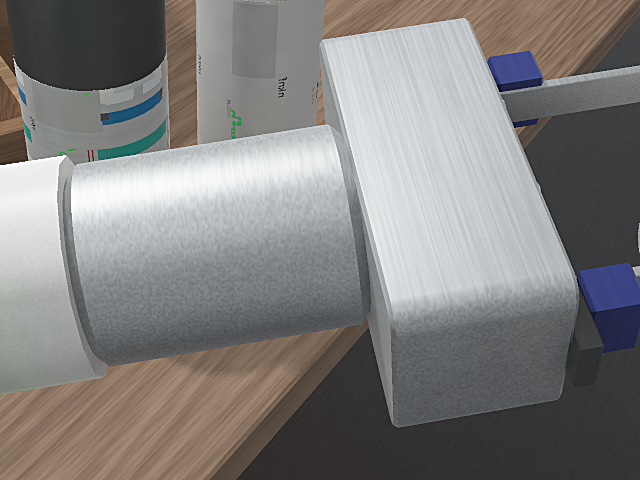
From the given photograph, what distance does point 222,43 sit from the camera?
0.601 metres

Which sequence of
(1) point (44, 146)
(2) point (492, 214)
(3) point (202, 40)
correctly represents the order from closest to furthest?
(2) point (492, 214) → (1) point (44, 146) → (3) point (202, 40)

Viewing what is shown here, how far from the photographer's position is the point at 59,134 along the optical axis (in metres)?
0.521

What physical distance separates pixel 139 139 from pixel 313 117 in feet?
0.510

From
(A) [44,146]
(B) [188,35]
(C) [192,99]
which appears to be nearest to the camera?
(A) [44,146]

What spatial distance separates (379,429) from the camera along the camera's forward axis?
149.0 centimetres

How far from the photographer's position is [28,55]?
1.634 feet

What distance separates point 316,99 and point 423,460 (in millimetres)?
903

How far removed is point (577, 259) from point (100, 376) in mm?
1582

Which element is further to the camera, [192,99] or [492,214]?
[192,99]

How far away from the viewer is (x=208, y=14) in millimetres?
597

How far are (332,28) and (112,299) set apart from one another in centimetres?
61.9

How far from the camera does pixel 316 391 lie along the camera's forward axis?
1.534m

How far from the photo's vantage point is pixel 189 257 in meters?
0.269

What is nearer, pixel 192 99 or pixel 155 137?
pixel 155 137

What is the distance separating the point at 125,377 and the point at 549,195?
4.795ft

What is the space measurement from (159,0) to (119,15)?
0.027 meters

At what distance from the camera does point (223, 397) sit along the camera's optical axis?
559mm

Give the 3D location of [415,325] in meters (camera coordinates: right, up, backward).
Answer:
(0.023, -0.020, -0.248)

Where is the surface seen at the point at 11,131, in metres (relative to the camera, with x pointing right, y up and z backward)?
(-0.174, 0.061, -0.591)

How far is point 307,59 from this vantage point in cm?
61.8

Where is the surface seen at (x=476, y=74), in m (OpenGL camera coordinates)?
(0.045, 0.047, -0.300)

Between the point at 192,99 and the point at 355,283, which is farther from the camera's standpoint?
the point at 192,99
